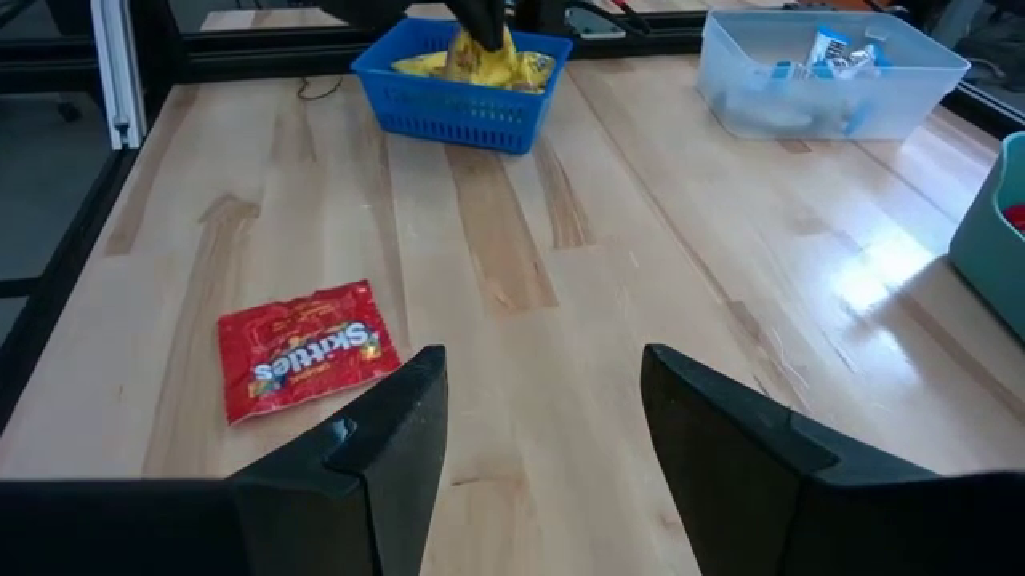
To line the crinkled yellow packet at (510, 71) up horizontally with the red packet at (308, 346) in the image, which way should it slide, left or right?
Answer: left
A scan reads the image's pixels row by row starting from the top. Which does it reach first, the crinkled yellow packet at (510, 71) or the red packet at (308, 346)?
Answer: the crinkled yellow packet
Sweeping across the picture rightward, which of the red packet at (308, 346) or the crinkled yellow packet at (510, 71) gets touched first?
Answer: the red packet
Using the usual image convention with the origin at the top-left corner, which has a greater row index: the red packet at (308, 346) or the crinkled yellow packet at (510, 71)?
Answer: the red packet
